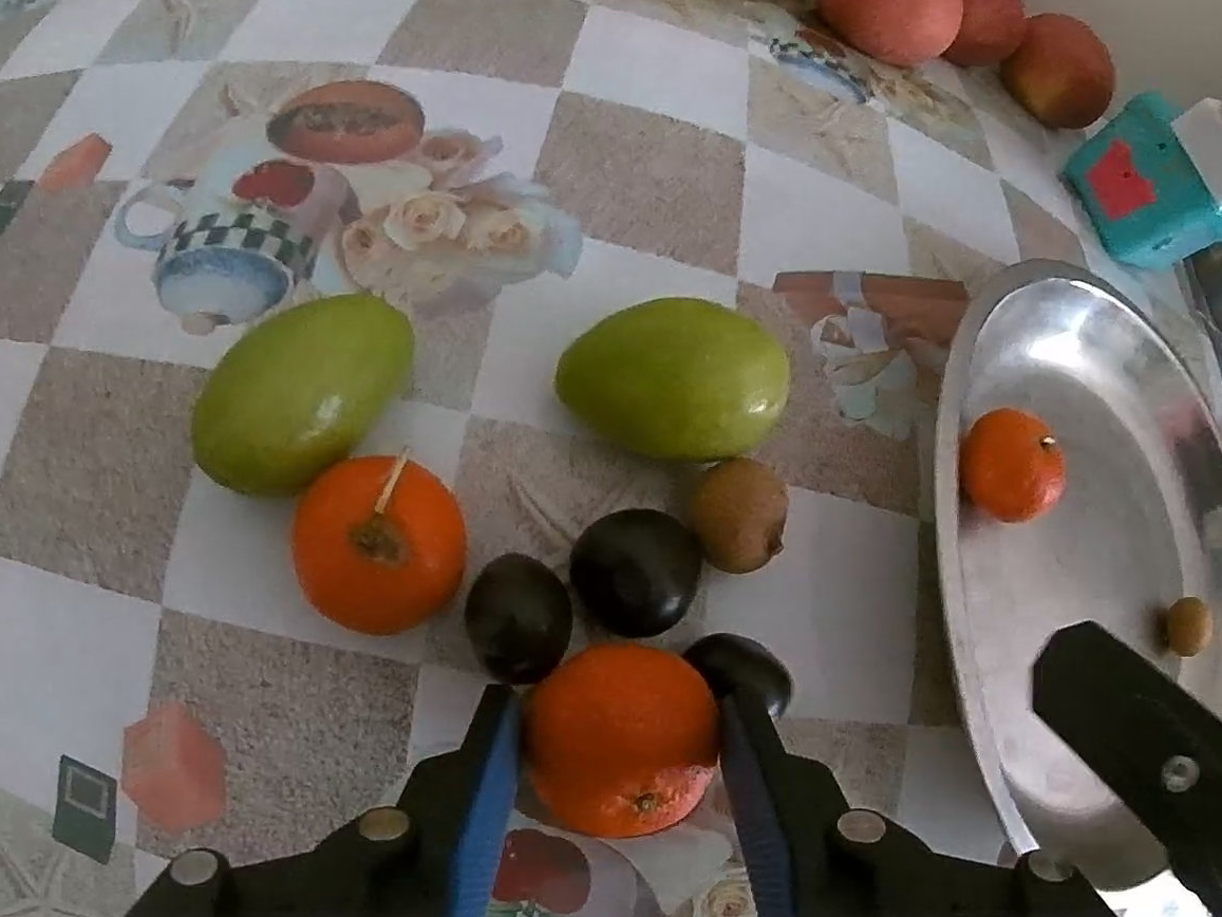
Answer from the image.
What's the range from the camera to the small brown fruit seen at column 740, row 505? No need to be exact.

Estimated at 14 cm.

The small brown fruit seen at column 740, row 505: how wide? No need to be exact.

Close to 2 cm.

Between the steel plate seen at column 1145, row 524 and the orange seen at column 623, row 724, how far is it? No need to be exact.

I'd say 25 cm.

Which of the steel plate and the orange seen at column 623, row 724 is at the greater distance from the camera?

The steel plate sits farther back.

